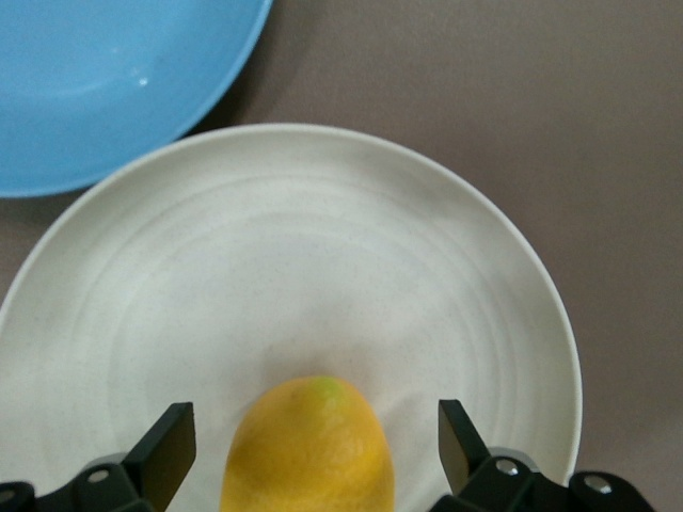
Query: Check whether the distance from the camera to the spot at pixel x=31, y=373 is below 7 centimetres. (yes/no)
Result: No
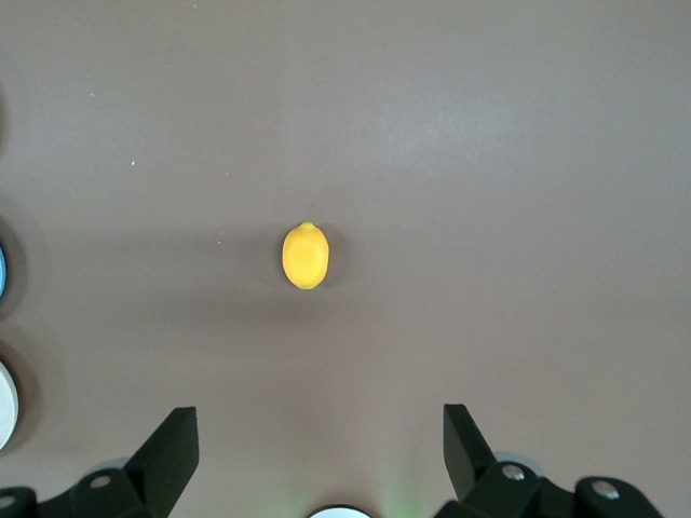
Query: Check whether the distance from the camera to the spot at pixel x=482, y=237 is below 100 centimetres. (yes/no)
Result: Yes
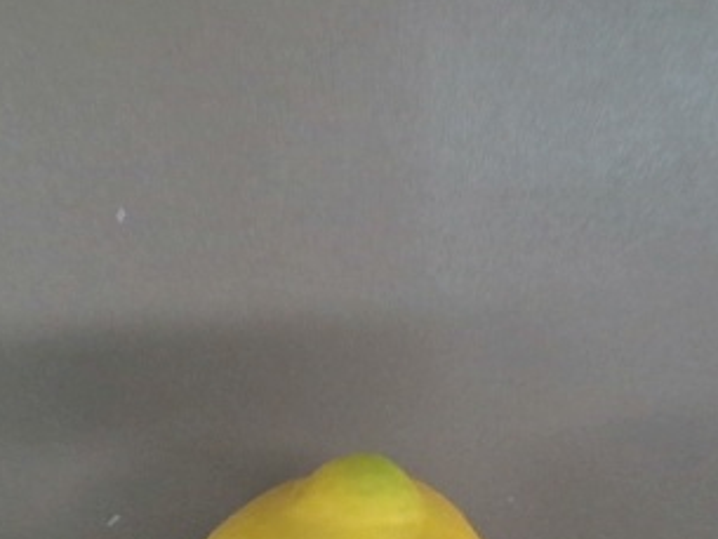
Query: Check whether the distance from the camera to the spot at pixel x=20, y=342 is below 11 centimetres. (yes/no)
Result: No
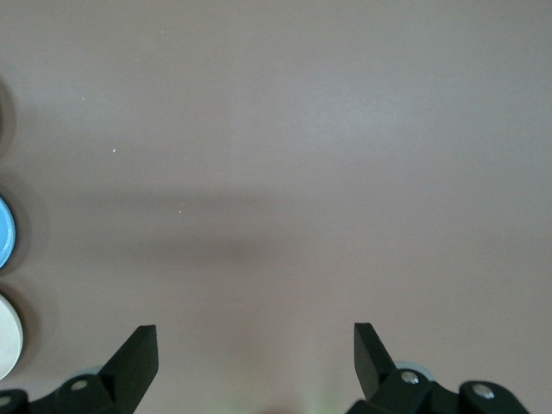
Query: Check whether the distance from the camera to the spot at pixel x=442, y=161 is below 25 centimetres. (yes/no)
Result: No
